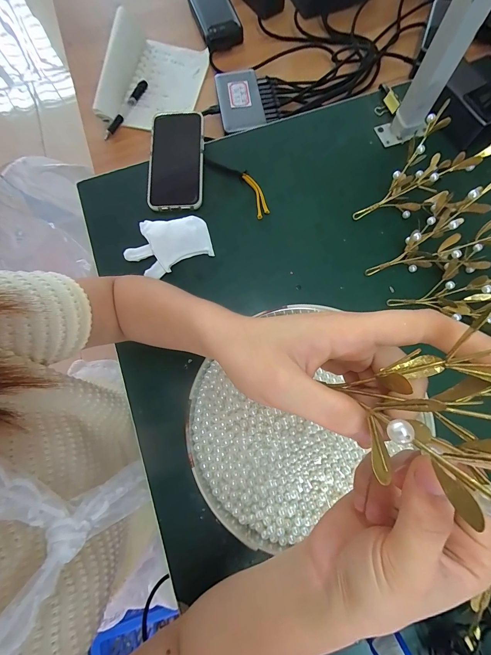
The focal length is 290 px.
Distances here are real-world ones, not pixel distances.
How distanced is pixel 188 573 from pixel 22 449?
236 millimetres

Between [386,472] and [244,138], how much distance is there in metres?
0.508

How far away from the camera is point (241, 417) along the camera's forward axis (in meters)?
0.353

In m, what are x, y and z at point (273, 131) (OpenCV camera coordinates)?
(0.044, -0.310, 0.463)

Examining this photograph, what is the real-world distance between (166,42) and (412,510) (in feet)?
2.644

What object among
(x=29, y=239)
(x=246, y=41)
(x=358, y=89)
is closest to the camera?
(x=358, y=89)

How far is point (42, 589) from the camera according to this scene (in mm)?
203

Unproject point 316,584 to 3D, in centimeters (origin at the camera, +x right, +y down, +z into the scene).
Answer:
(4.2, 15.1, 17.2)

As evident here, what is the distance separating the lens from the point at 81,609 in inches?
9.31

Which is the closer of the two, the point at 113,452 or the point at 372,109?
the point at 113,452

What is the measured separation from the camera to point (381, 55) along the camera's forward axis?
20.81 inches

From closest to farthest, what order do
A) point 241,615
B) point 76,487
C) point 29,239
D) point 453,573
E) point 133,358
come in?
1. point 453,573
2. point 241,615
3. point 76,487
4. point 133,358
5. point 29,239

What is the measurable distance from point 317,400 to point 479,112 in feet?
1.714

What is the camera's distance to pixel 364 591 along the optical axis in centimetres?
14.2

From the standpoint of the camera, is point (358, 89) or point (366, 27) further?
point (366, 27)

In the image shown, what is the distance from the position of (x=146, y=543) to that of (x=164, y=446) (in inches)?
5.94

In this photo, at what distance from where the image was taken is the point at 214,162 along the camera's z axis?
1.483 ft

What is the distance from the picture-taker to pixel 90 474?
304 millimetres

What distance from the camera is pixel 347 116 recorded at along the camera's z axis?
0.474 m

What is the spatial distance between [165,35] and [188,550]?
0.844 metres

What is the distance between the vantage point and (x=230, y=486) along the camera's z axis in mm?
334

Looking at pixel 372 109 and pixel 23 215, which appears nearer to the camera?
pixel 372 109

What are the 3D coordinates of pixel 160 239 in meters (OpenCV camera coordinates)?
(-0.120, -0.125, 0.415)
